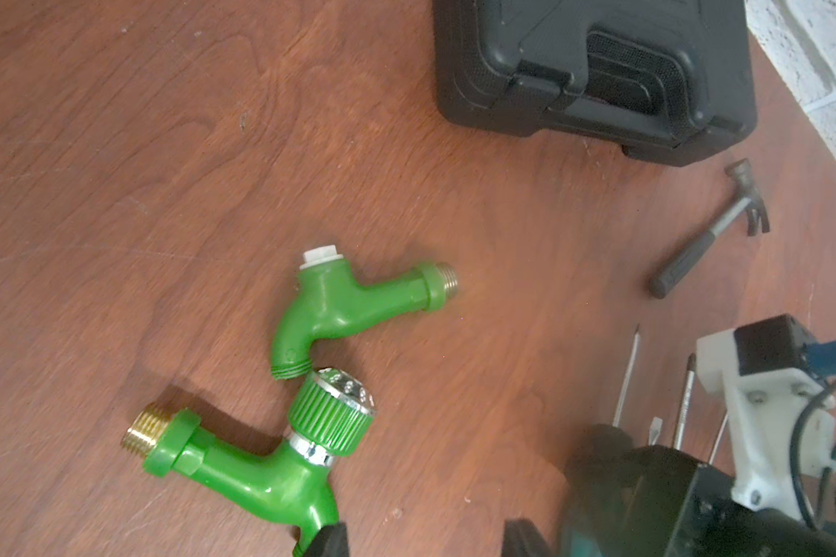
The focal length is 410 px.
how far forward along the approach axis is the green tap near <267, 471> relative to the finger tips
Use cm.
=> 7.0 cm
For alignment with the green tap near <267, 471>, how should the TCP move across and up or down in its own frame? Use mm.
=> Left 75 mm; down 62 mm
